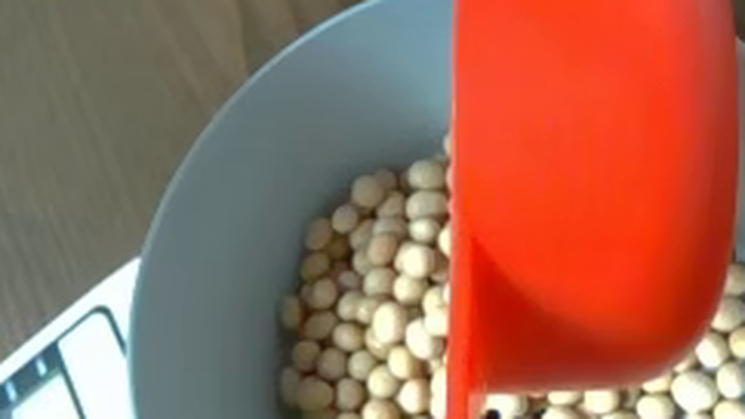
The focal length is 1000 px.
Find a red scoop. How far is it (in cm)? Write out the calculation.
Pixel: (592, 10)
Endpoints: (453, 198), (733, 205)
Apparent span = √((733 − 453)² + (205 − 198)²) = 280 px
Real span ≈ 2.7 cm
Depth = focal length × real span / apparent span = 1000 × 2.7 / 280 = 9.6 cm
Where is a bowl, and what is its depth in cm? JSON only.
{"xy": [334, 115], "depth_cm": 20.0}
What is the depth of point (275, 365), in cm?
20.4
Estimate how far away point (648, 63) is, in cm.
9.4
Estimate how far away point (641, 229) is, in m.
0.092
